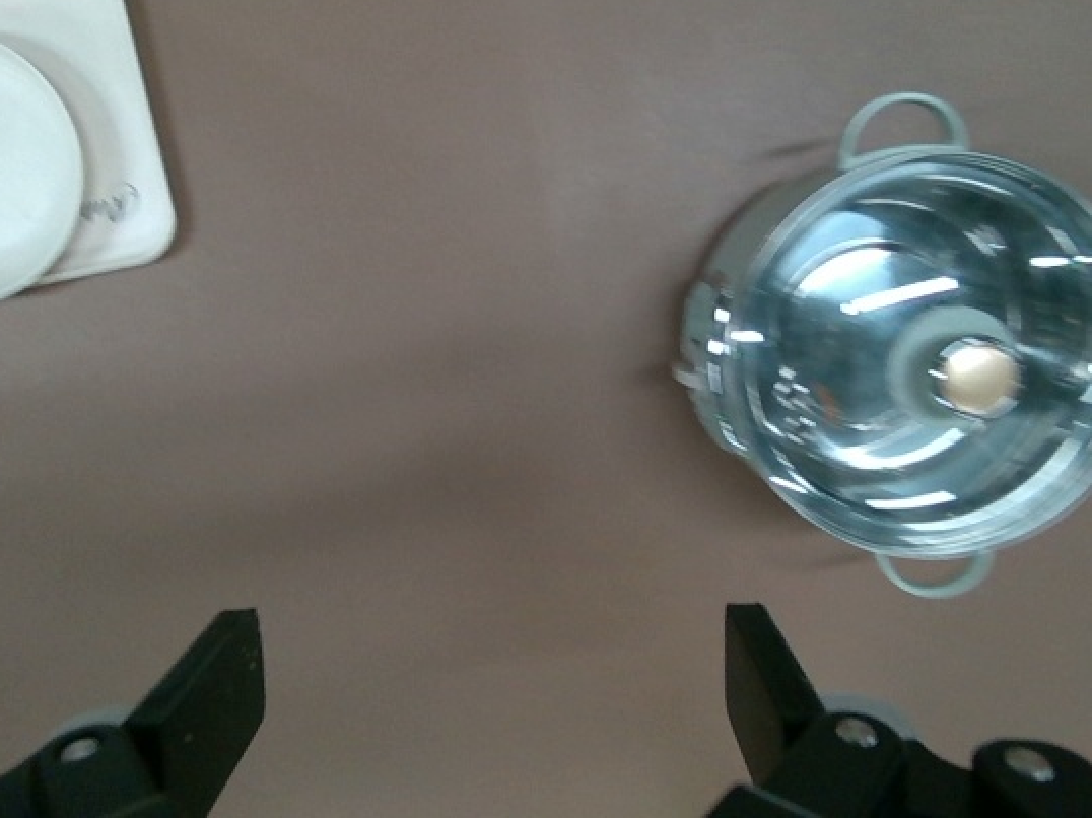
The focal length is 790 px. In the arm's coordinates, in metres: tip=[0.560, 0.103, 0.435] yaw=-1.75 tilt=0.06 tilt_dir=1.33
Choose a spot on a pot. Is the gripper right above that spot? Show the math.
Pot: at (914, 325)
Where the gripper would land: (563, 348)
Error right in the picture ≈ 0.201 m
Error up in the picture ≈ 0.030 m
Picture right, in the arm's axes = (cos(yaw), sin(yaw)) = (cos(-1.75), sin(-1.75)) = (-0.178, -0.984)
Picture up, in the arm's axes = (-sin(yaw), cos(yaw)) = (0.984, -0.178)
Move = error right × picture right + error up × picture up = 0.201 × (-0.178, -0.984) + 0.030 × (0.984, -0.178) = (-0.006, -0.203) m
Goal = tip + move = (0.560, 0.103) + (-0.006, -0.203) = (0.554, -0.100) m
Distance to move = √((-0.006)² + (-0.203)²) = 0.203 m
Lined up (within 0.02 m)? 0.203 ≥ 0.02, so no
